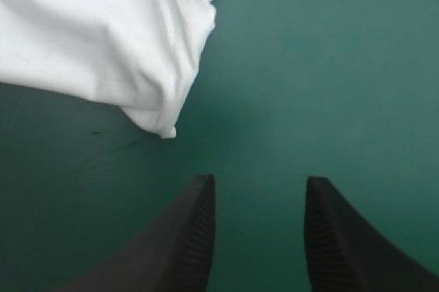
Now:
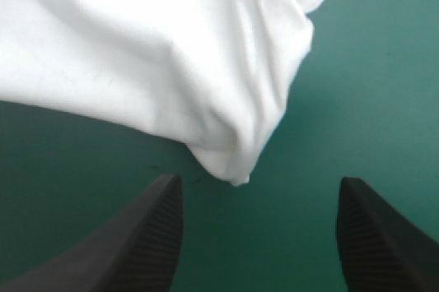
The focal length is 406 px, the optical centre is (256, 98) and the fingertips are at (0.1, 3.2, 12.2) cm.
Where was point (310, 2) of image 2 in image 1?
out of view
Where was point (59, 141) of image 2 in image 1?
[15, 112]
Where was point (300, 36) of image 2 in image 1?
[205, 16]
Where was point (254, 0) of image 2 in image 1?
out of view
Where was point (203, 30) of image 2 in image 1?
[133, 14]
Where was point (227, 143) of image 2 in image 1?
[156, 101]
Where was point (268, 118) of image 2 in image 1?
[185, 75]
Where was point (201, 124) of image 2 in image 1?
[133, 87]
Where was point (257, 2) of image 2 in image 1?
out of view
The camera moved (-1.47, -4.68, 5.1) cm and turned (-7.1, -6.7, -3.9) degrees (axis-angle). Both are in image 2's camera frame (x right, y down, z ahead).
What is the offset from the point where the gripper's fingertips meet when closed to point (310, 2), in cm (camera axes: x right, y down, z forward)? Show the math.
In image 1: out of view, so can't triangulate
Depth by eye ≈ 16.6 cm
Right of the camera = (x - centre x) × depth / focal length = (310 - 256) × 16.6 / 406 = 2.2 cm
Down from the camera = (y - centre y) × depth / focal length = (2 - 98) × 16.6 / 406 = -3.9 cm
Offset = (right, down, depth) - fingertips = (2.2, -3.9, 16.6) - (0.1, 3.2, 12.2) = (2.1, -7.1, 4.4) cm
Between the fingers? no
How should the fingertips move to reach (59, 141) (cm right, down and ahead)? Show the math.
In image 1: (15, 112)
Lens distortion: small
With the camera's turn undone = (15, 112) rotated by (7.1, 6.7, 3.9) degrees = (75, 48)
Disparity in y = 48 - 141 = -93 px
Pixels from centre = 48 - 98 = -50 px
Depth = (focal length × move down - pixels from centre × move ahead) / disparity = (406 × (-4.68) - (-50) × 5.1) / (-93) = (-1900.08 - (-255)) / (-93) = -1645.08 / (-93) = 17.7 cm
Right of the camera ≈ -8.4 cm
Down from the camera ≈ 1.8 cm
Offset = (right, down, depth) - fingertips = (-8.4, 1.8, 17.7) - (0.1, 3.2, 12.2) = (-8.5, -1.4, 5.5) cm
Between the fingers? no
